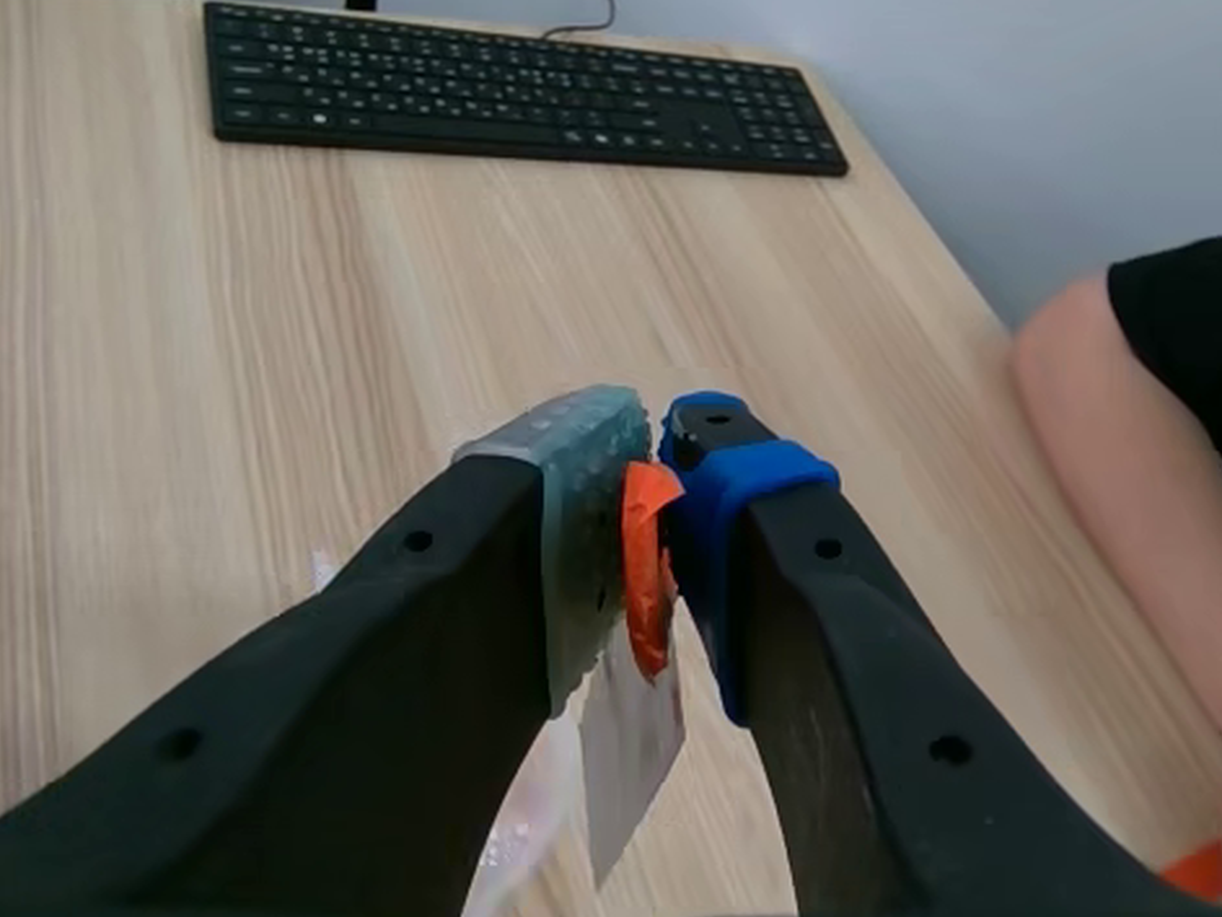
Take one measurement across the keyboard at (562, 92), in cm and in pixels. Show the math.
Physical span ≈ 41.2 cm
Edges: (207, 70), (819, 109)
Apparent span = √((819 - 207)² + (109 - 70)²) = 613 px
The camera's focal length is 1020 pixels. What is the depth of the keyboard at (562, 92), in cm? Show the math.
Depth = focal length · physical span / apparent span = 1020 · 41.2 / 613 = 68.6 cm
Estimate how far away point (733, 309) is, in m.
0.603
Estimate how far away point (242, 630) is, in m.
0.382
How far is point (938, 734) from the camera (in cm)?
6.7
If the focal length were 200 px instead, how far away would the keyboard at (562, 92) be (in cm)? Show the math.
Depth = focal length · physical span / apparent span = 200 · 41.2 / 613 = 13.4 cm
